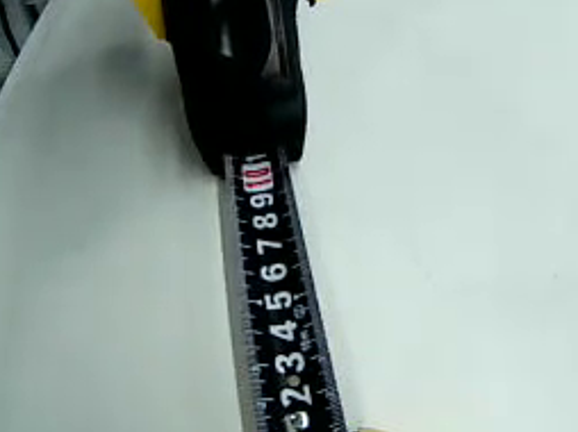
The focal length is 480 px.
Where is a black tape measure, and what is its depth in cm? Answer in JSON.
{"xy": [287, 355], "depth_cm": 12.7}
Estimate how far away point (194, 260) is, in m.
0.166
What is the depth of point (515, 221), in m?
0.167
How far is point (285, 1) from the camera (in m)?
0.155
